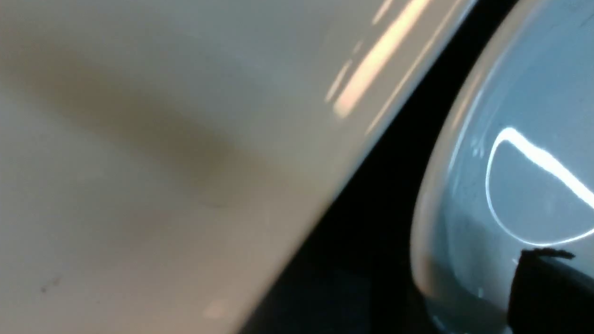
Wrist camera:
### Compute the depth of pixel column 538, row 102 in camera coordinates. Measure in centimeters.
10.7

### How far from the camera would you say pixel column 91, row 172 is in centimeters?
9.4

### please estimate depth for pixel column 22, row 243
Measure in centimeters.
9.7

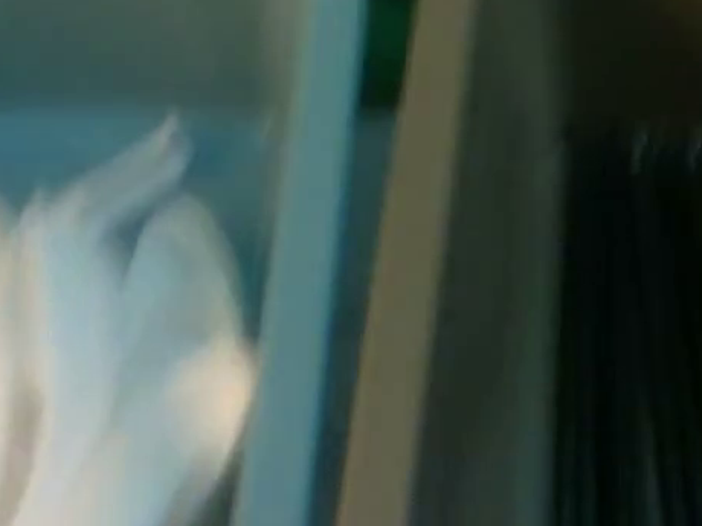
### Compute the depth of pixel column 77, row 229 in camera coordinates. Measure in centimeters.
37.0

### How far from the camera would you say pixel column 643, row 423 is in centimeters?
35.5

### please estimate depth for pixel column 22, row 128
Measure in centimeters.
41.9

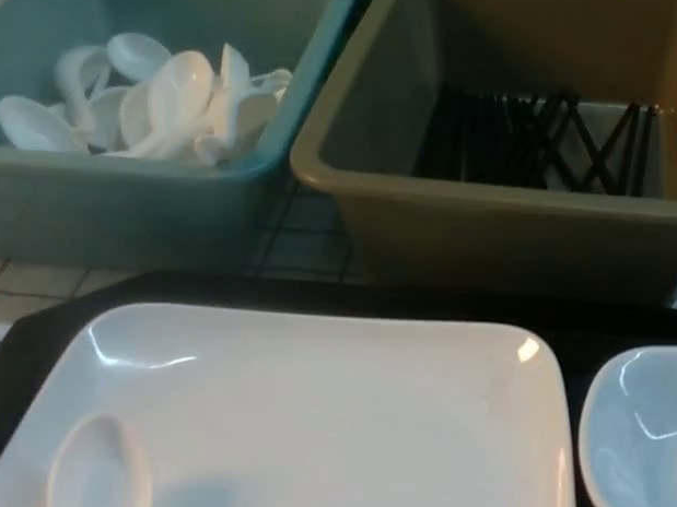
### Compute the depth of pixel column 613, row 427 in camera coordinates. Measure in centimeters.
42.6

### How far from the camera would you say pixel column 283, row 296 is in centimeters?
54.3

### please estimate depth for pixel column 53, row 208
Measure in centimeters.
54.7

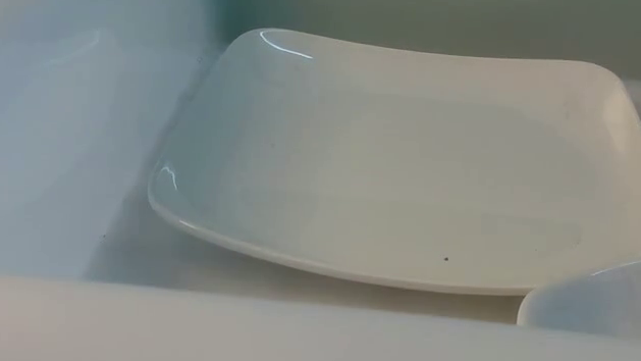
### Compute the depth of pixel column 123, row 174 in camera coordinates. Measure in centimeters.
44.4

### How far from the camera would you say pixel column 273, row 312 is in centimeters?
15.4

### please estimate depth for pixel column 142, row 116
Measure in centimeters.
47.1

